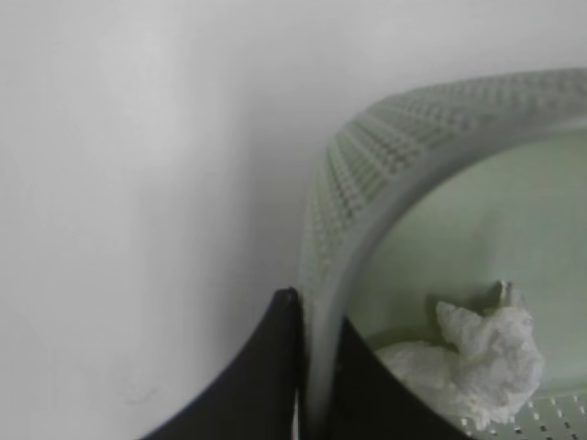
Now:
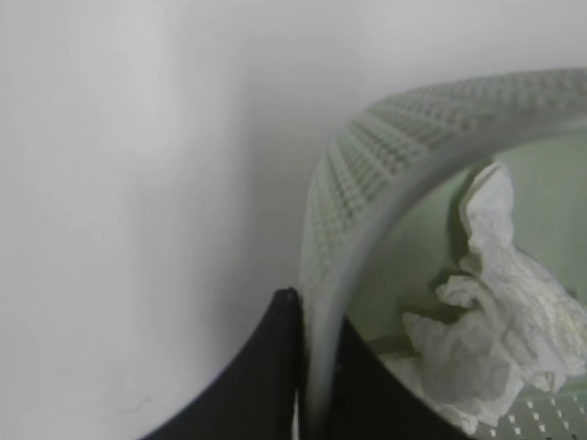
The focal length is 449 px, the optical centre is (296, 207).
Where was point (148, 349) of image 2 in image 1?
[156, 340]
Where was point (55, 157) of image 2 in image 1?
[74, 158]
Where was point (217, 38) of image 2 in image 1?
[223, 49]
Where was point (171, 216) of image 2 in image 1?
[180, 213]
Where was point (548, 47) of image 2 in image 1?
[521, 55]
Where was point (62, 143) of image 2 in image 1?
[81, 145]
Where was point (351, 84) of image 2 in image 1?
[344, 90]
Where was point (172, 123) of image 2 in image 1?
[181, 126]
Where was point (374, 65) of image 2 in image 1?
[364, 72]
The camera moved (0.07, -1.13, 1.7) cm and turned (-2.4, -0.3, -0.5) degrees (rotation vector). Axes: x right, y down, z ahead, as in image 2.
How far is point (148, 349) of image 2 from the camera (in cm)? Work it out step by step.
Match in image 1: (156, 340)
Lens distortion: small
Corrected for the turn = (156, 340) rotated by (2.4, 0.3, 0.5) degrees = (159, 318)
Disparity in y = 318 - 349 = -31 px
Pixels from centre = 318 - 207 = 111 px
Depth = (focal length · move down - pixels from centre · move ahead) / disparity = (449 · (-1.13) - 111 · 1.7) / (-31) = (-507.37 - 188.7) / (-31) = -696.07 / (-31) = 22.5 cm
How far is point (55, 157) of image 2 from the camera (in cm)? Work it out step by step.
Match in image 1: (74, 158)
Lens distortion: small
Corrected for the turn = (74, 158) rotated by (2.4, 0.3, 0.5) degrees = (76, 137)
Disparity in x = 76 - 55 = 21 px
Pixels from centre = 76 - 296 = -220 px
Depth = (focal length · move right - pixels from centre · move ahead) / disparity = (449 · 0.07 - (-220) · 1.7) / 21 = (31.43 - (-374)) / 21 = 405.43 / 21 = 19.3 cm
